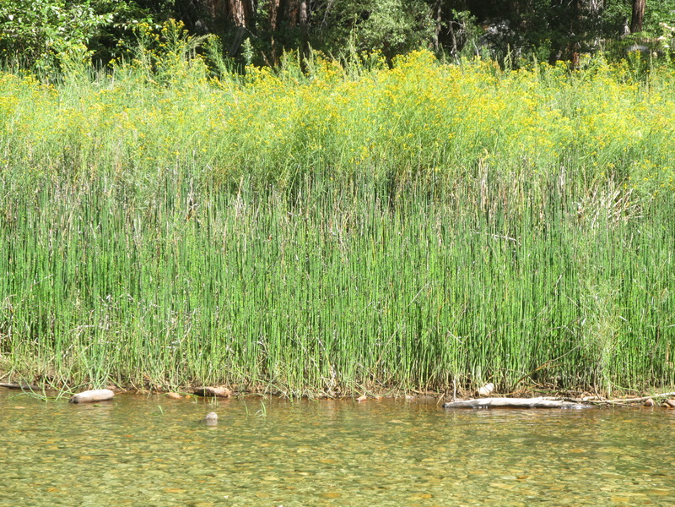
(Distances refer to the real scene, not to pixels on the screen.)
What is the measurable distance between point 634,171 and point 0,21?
1446 cm

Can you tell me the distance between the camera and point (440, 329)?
9.61 metres

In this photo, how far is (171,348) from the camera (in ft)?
31.9

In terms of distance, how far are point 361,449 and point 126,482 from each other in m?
1.30

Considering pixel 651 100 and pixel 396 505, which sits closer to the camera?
pixel 396 505

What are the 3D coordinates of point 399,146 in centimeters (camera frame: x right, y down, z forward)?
(55, -94, 1445)

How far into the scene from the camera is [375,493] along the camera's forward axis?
19.7 feet

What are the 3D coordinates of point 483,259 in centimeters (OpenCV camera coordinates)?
(88, 4, 990)

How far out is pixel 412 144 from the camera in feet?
46.0

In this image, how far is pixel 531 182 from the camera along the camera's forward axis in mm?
11602

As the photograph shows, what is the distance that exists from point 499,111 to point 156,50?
43.1ft

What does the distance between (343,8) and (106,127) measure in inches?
563

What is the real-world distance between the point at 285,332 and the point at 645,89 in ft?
37.1

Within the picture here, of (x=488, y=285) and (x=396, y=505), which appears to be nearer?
(x=396, y=505)

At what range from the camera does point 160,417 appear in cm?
834

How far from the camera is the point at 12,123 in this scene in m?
15.9

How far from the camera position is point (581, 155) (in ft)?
49.0

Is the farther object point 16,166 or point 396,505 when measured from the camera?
point 16,166

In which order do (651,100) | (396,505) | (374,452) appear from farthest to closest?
(651,100)
(374,452)
(396,505)

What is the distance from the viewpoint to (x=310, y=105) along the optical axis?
1489 centimetres

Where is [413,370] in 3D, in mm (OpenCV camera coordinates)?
(445, 688, 9680)

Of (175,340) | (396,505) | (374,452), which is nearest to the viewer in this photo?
(396,505)

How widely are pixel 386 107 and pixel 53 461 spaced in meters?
8.96
